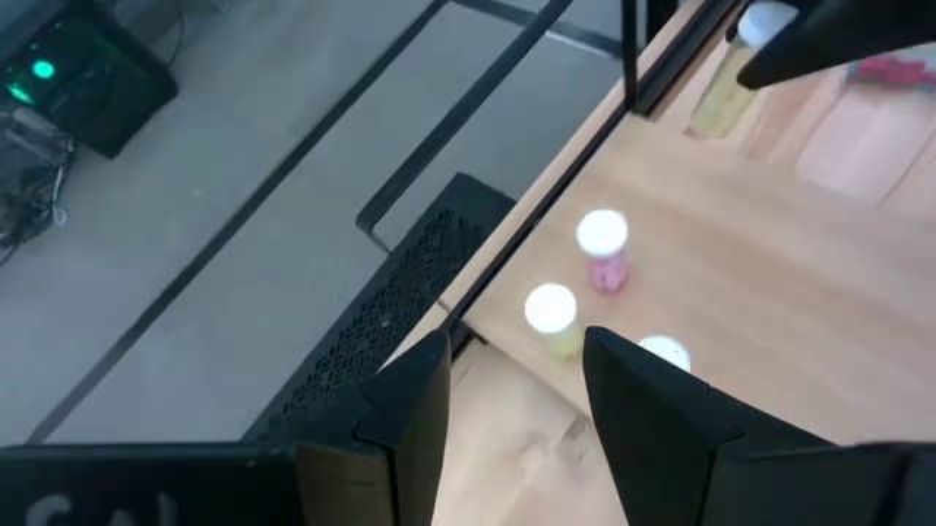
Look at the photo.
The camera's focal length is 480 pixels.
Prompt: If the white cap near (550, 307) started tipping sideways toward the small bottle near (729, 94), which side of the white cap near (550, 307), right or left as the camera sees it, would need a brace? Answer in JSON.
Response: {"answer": "right"}

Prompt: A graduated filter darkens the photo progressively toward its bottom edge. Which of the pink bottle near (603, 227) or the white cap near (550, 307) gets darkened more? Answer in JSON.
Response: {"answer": "the white cap"}

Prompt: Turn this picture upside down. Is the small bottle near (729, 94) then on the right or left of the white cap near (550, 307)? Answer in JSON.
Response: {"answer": "left"}

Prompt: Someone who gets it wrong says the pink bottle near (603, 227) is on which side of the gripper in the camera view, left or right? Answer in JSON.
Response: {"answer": "left"}

